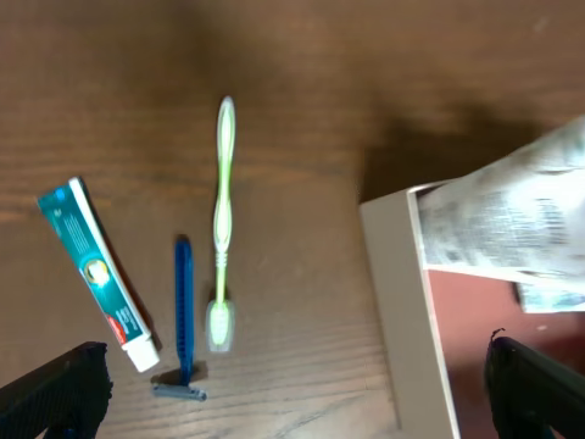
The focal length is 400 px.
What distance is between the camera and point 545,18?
386 millimetres

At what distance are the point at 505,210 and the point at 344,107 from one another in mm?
190

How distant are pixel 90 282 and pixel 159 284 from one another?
4.7 centimetres

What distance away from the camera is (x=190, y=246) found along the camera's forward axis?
1.003 ft

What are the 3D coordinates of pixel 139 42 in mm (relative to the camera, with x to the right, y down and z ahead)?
(-122, -141, 313)

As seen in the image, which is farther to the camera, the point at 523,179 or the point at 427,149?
the point at 427,149

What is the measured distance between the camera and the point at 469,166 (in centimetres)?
35.7

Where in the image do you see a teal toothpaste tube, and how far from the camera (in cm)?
(96, 274), 27.7 cm

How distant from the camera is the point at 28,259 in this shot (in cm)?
28.5

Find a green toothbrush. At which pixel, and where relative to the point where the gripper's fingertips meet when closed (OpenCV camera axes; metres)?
(222, 226), offset (-0.052, -0.029, 0.208)

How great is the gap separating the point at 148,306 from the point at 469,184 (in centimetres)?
23.6

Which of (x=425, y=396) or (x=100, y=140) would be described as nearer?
(x=425, y=396)

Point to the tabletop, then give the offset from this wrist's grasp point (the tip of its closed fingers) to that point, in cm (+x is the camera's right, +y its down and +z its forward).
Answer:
[42,99], offset (-18.8, -12.5, 20.1)

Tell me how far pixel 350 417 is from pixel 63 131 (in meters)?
0.317

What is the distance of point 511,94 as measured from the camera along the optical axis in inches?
14.63

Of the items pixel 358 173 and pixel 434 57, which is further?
pixel 434 57

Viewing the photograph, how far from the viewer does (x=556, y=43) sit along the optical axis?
1.266ft

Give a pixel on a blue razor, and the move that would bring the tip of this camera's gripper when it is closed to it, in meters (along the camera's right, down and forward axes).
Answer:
(183, 318), offset (-0.082, 0.042, 0.206)

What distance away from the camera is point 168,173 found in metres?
0.308

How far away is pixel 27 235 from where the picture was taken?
0.939 ft

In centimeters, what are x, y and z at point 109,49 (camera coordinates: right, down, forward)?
(-14.4, -13.4, 30.8)
